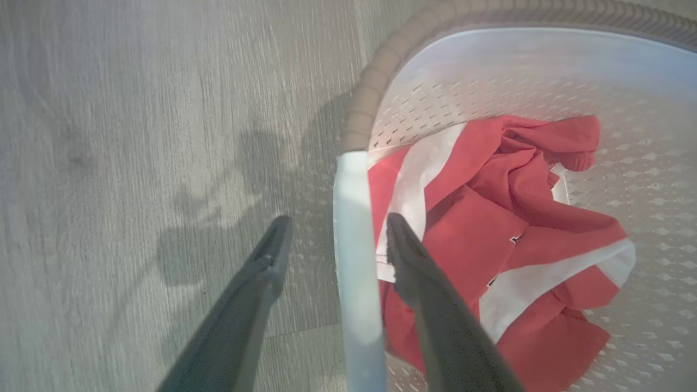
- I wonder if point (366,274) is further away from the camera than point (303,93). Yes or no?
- no
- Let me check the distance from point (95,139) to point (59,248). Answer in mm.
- 90 mm
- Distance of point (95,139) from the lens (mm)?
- 207 mm
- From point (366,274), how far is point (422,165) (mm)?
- 145 mm
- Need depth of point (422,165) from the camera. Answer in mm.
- 203 mm
